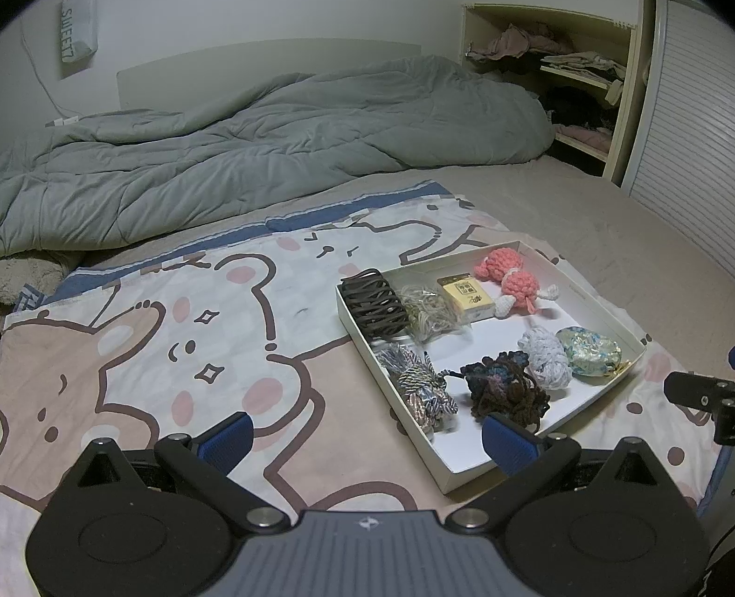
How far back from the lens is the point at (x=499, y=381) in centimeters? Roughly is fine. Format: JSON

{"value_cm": 30}

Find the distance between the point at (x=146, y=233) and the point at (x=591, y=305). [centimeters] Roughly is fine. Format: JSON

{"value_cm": 82}

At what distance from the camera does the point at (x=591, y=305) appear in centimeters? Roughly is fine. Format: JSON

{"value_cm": 42}

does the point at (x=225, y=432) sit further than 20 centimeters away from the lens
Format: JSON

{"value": false}

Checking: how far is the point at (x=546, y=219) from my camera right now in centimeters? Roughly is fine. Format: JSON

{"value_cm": 73}

